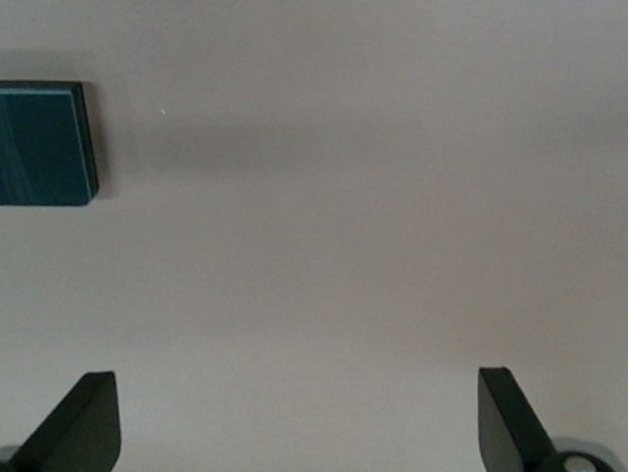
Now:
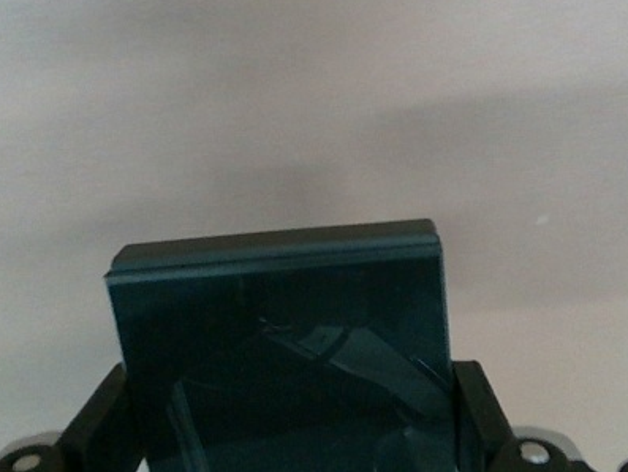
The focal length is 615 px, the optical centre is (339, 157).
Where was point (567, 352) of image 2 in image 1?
out of view
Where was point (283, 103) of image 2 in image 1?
[592, 11]
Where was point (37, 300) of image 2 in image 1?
[388, 106]
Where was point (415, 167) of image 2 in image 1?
out of view
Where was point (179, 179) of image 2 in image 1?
[513, 44]
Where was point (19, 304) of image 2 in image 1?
[375, 107]
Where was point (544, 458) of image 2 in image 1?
on the gripper
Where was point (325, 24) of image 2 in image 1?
out of view
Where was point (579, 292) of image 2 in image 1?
out of view
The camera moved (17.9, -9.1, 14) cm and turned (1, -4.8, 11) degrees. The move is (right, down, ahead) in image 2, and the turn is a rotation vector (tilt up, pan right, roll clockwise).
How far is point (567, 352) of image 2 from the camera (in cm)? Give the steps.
Same point in image 1: out of view, so can't triangulate
Depth ≈ 24.5 cm
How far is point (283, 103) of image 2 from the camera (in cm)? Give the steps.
Same point in image 1: (592, 11)
Lens distortion: small
Without the rotation = (592, 11) rotated by (-1, 4.8, -11) degrees = (620, -35)
Disparity in x = 620 − 283 = 337 px
Pixels from centre = 620 − 339 = 281 px
Depth = (focal length × move right − pixels from centre × move ahead) ÷ disparity = (615 × 17.9 − 281 × 14) ÷ 337 = (11008.5 − 3934) ÷ 337 = 7074.5 ÷ 337 = 21.0 cm
